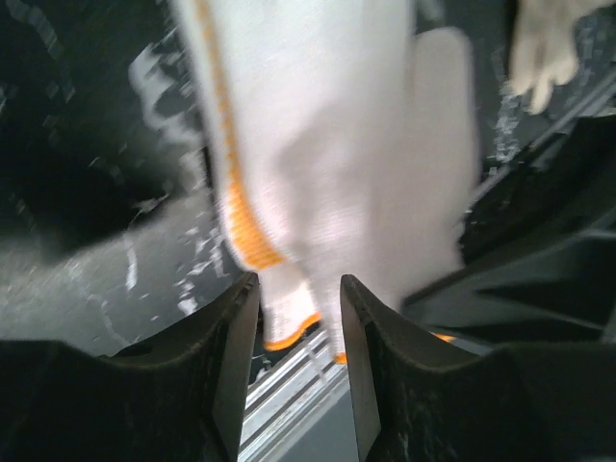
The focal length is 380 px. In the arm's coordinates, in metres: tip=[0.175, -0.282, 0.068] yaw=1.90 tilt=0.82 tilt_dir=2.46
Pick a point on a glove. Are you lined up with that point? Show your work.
Glove: at (544, 63)
Where the gripper would land if it went straight down: (228, 236)
Offset right in the picture ~ 0.325 m
Offset up in the picture ~ 0.069 m
Picture right, in the arm's axes = (cos(yaw), sin(yaw)) = (cos(1.90), sin(1.90)) = (-0.323, 0.946)
Picture up, in the arm's axes = (-sin(yaw), cos(yaw)) = (-0.946, -0.323)
Move = offset right * picture right + offset up * picture up = 0.325 * (-0.323, 0.946) + 0.069 * (-0.946, -0.323) = (-0.170, 0.285) m
Goal = tip + move = (0.175, -0.282) + (-0.170, 0.285) = (0.005, 0.003) m
Distance to move = sqrt((-0.170)**2 + 0.285**2) = 0.332 m
Lined up (within 0.02 m)? 0.332 >= 0.02, so no
